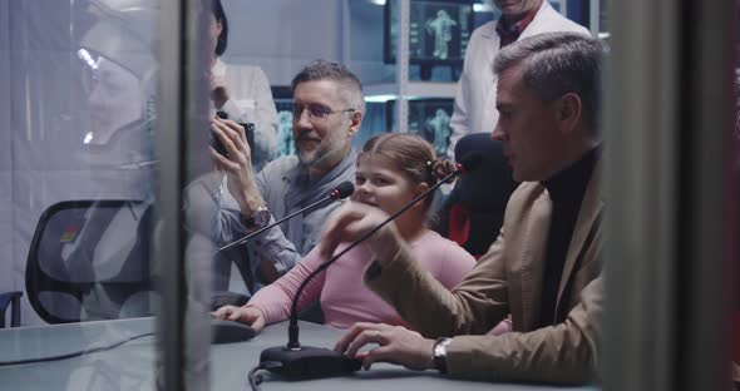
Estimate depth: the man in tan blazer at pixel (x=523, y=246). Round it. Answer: 269 centimeters
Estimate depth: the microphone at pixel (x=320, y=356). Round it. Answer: 255 centimeters
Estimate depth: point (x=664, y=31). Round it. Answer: 173 centimeters
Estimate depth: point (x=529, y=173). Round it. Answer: 257 centimeters
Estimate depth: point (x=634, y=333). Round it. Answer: 174 centimeters
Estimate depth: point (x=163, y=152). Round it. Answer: 214 centimeters
